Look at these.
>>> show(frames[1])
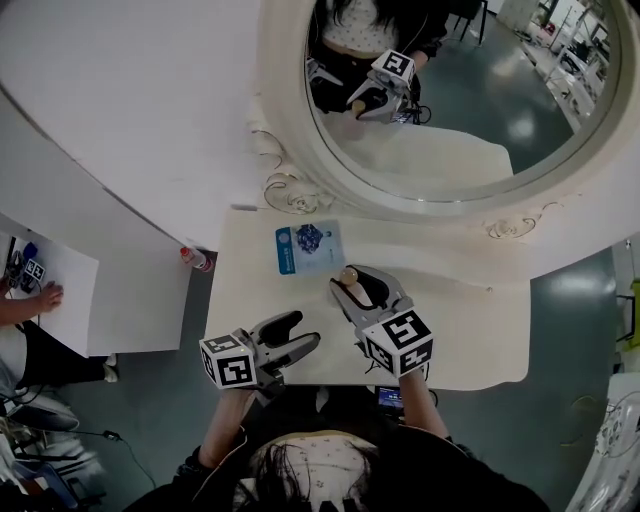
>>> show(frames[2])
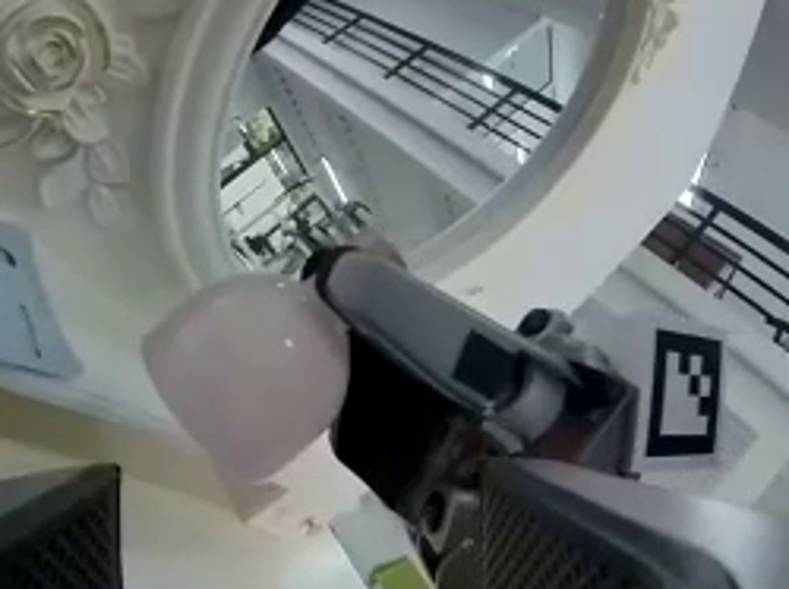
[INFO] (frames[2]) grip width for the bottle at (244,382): 6.9 cm.
